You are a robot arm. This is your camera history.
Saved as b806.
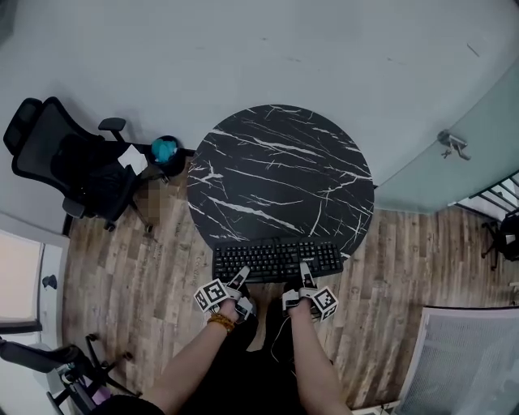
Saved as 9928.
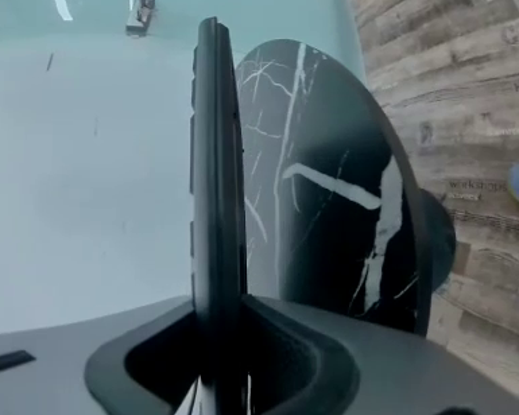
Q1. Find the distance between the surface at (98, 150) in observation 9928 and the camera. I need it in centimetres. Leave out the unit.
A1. 60.5

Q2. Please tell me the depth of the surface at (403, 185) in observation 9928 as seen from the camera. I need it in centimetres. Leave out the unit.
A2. 9.1

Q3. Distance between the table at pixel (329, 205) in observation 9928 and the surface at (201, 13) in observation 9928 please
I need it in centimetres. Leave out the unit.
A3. 87.1

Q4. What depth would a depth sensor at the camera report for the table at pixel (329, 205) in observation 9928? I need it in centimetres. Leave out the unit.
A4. 13.6

